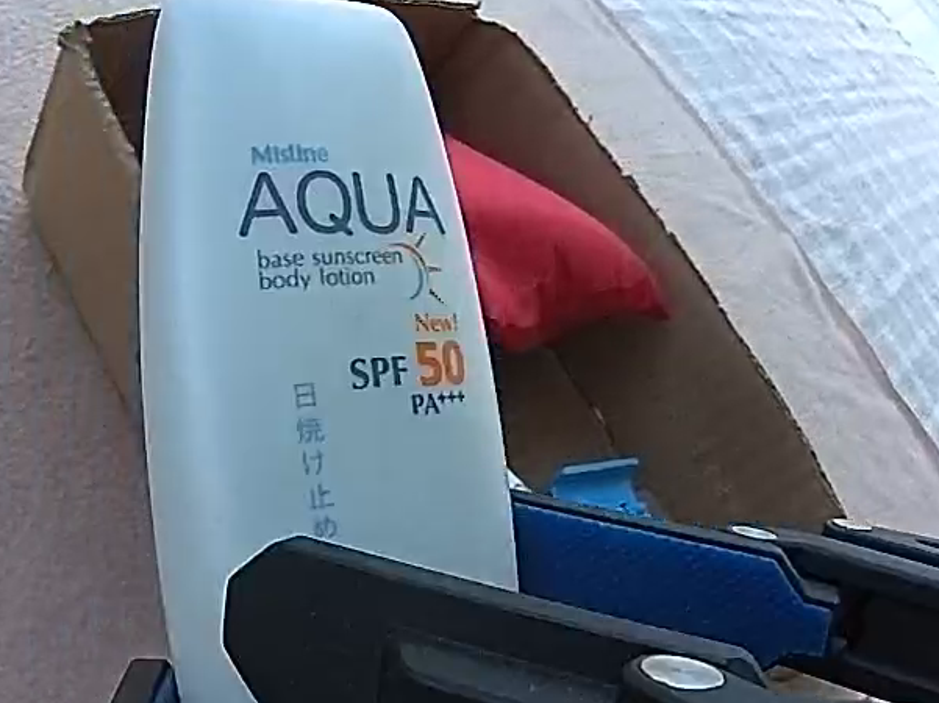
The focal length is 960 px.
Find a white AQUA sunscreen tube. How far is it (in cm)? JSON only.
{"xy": [305, 275], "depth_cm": 9.8}
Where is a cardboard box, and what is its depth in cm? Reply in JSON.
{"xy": [678, 394], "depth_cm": 30.9}
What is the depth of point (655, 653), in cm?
7.3
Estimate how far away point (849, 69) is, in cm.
72.0
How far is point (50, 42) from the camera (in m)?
0.30
